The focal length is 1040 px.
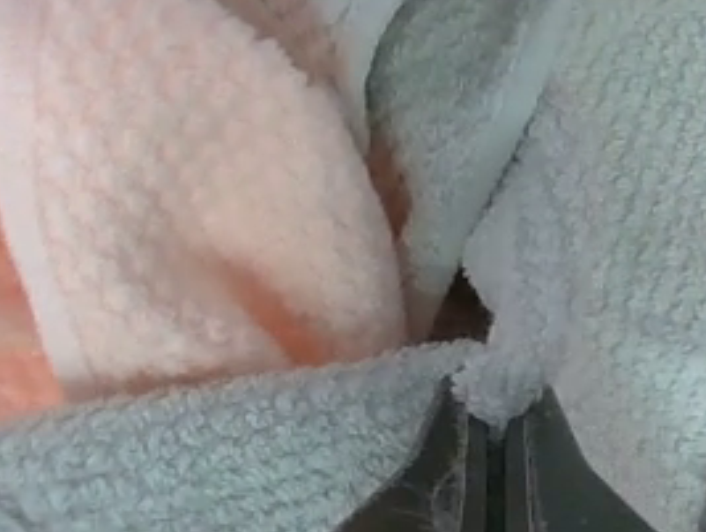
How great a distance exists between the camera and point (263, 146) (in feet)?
0.476

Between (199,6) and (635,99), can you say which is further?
(635,99)

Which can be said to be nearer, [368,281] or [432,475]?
[432,475]

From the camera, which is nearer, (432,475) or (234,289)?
(432,475)

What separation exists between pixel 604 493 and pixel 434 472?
0.058 ft

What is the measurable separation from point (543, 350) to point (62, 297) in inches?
2.55

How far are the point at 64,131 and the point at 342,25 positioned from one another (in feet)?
0.127

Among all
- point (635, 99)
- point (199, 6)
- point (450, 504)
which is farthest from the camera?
point (635, 99)

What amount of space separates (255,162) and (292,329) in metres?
0.025

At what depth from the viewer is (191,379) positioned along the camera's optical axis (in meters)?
0.149

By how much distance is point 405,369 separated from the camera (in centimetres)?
13.1

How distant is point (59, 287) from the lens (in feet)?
0.476

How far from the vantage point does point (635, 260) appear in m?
0.180

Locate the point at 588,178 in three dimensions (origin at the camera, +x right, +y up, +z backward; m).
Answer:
(0.041, 0.015, -0.175)

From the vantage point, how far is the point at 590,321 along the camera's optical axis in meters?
0.181

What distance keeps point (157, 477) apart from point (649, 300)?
9.2 centimetres

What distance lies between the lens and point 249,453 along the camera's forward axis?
0.436 feet

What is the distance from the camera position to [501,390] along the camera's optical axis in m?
0.128

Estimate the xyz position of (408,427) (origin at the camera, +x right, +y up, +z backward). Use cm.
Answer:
(0.7, -2.0, -12.8)

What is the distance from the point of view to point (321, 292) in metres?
0.151

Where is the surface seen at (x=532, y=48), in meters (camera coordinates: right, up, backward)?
(0.024, 0.029, -0.138)

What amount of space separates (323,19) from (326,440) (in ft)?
0.187

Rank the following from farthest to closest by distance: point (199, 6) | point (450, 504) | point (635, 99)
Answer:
point (635, 99), point (199, 6), point (450, 504)
